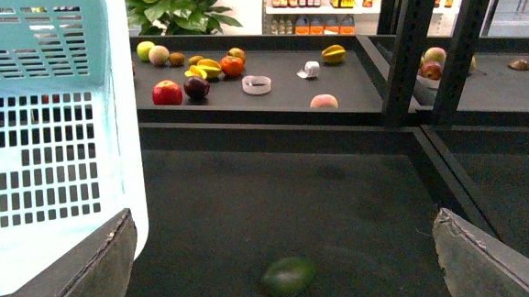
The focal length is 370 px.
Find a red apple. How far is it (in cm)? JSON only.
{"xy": [168, 93], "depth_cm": 110.1}
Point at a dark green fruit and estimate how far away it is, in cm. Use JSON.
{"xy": [288, 277], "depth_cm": 55.0}
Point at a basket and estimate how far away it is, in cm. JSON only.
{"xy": [48, 167], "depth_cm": 44.9}
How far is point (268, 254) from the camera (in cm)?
63.9
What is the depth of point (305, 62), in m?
1.46
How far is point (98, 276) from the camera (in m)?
0.08
